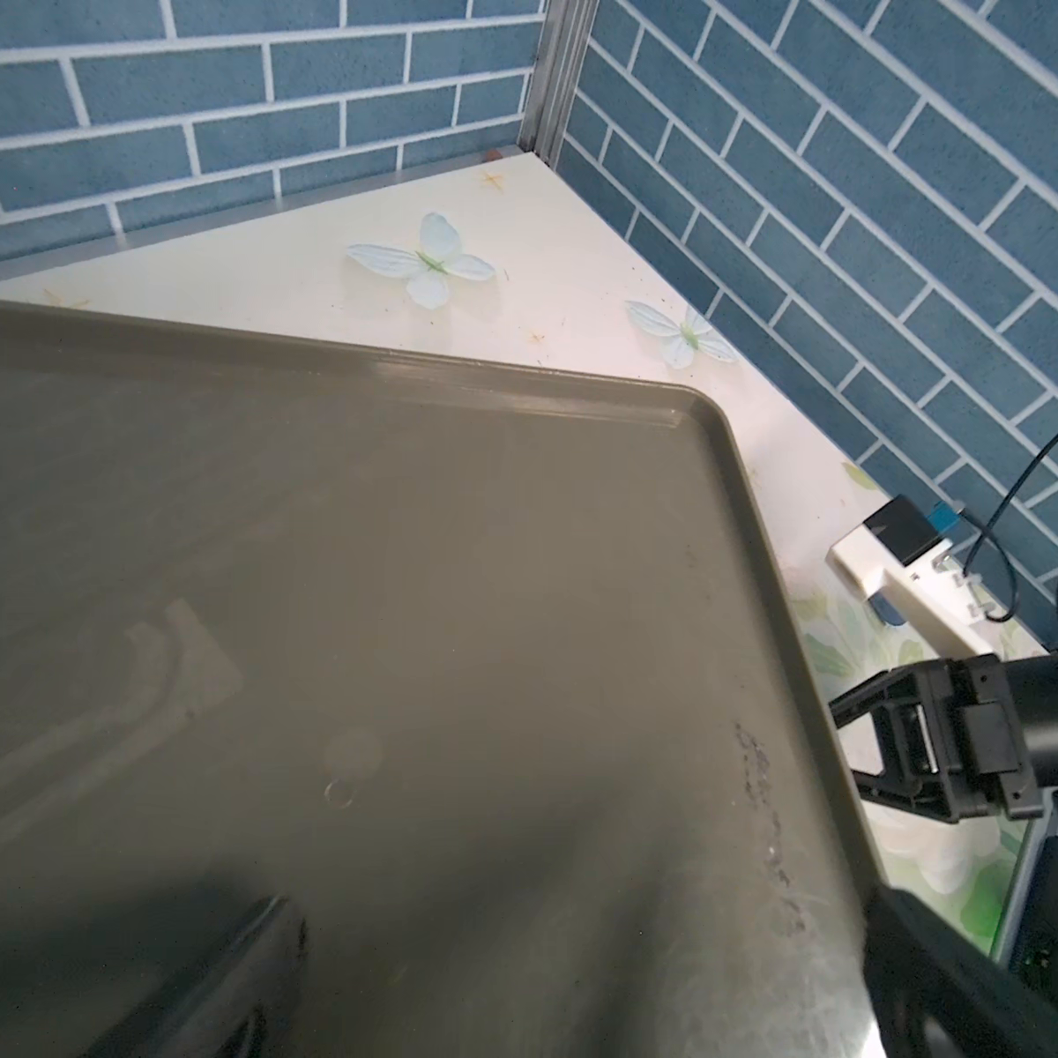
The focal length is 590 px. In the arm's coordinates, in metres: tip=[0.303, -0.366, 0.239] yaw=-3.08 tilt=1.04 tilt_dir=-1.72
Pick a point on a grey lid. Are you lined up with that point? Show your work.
Grey lid: pixel (304, 594)
Spot straight below the gripper: (545, 909)
Offset right in the image ≈ -0.054 m
Offset up in the image ≈ 0.053 m
Image right, in the arm's axes = (cos(yaw), sin(yaw)) = (cos(-3.08), sin(-3.08)) = (-0.998, -0.062)
Image up, in the arm's axes = (-sin(yaw), cos(yaw)) = (0.062, -0.998)
Move = offset right · image right + offset up · image up = -0.054 · (-0.998, -0.062) + 0.053 · (0.062, -0.998) = (0.057, -0.050) m
Target = tip + move = (0.303, -0.366) + (0.057, -0.050) = (0.360, -0.416) m
Distance to move = √(0.057² + (-0.050)²) = 0.076 m
Lined up (within 0.02 m)? 0.076 ≥ 0.02, so no
